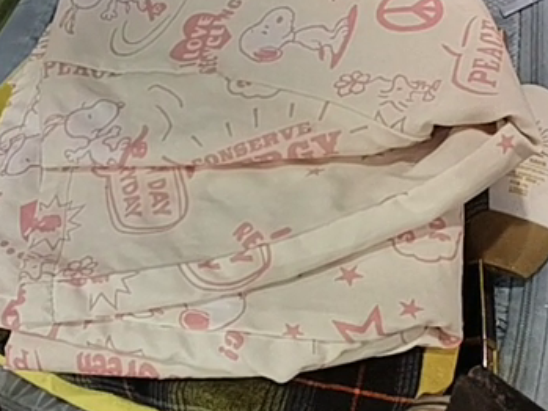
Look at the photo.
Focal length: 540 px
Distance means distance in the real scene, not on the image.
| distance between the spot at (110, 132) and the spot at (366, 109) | 12 cm |
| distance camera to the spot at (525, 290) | 24 cm |
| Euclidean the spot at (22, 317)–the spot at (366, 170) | 15 cm |
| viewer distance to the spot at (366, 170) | 22 cm |
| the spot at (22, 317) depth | 20 cm |
